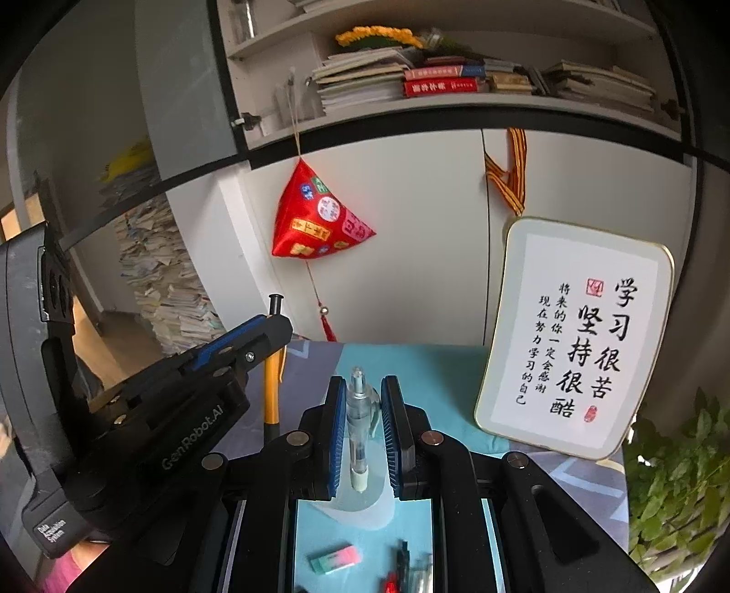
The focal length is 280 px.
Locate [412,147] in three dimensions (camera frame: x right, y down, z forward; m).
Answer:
(0.088, -0.291, 0.430)

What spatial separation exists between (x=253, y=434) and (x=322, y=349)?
0.609ft

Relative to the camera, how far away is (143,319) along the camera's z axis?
1.518 meters

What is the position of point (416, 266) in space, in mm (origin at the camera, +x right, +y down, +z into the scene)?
(111, -94, 574)

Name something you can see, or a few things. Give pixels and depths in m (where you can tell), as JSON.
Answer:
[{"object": "plant", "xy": [675, 493]}, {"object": "pink-and-green eraser", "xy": [335, 559]}, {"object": "framed calligraphy sign", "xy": [575, 337], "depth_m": 0.215}, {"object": "red pouch", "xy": [320, 219], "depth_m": 0.462}, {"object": "clear pen", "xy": [357, 424]}]

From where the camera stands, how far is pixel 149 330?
1518 millimetres

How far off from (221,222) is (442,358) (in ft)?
1.829

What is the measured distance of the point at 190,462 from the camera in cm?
6.4

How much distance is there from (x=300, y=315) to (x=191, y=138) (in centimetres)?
53.9

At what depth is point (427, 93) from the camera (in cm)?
37.4

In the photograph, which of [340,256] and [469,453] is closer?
[469,453]

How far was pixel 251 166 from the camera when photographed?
55.4 cm

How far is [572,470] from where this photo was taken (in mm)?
208

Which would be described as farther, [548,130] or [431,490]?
[548,130]

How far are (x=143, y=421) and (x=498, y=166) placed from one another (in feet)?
1.762

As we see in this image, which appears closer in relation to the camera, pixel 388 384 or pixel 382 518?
pixel 388 384

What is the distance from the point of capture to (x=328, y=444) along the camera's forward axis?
7.6 centimetres

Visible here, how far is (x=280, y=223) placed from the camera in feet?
1.480
